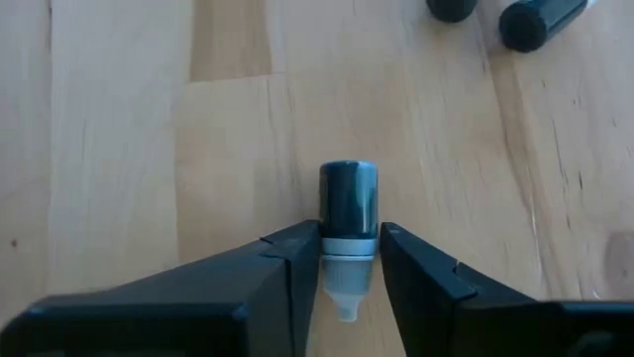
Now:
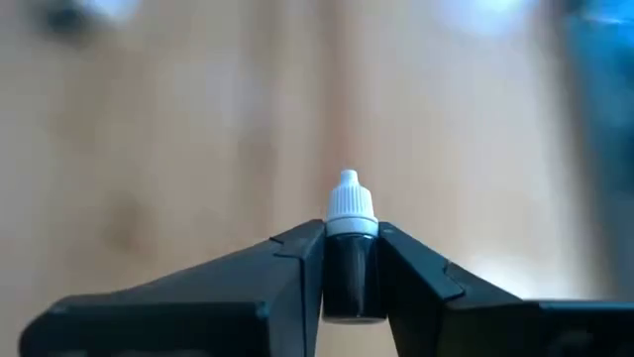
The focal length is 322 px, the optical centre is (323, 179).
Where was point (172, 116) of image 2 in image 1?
[565, 73]
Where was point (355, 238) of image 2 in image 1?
moved
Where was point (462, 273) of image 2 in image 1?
on the gripper
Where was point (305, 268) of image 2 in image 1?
on the gripper
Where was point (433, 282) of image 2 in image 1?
on the gripper
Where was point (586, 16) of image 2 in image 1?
out of view
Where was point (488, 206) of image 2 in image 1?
out of view
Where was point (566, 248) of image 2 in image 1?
out of view
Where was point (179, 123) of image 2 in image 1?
[577, 81]
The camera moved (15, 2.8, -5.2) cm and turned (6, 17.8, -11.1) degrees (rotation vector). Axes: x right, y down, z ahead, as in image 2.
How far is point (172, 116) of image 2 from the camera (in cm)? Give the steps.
Match in image 1: (565, 73)
Lens distortion: small
With the camera's turn undone = (565, 73) rotated by (-6, -17.8, 11.1) degrees = (441, 154)
Parallax in x = 441 - 172 = 269 px
Pixels from centre = 441 - 323 = 118 px
Depth = (focal length * move right - pixels from centre * move ahead) / parallax = (322 * 15 - 118 * (-5.2)) / 269 = (4830 - (-613.6)) / 269 = 5443.6 / 269 = 20.2 cm
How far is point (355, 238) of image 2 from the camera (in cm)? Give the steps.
Match in image 1: it moved, so can't triangulate
Depth by eye ~ 9.2 cm
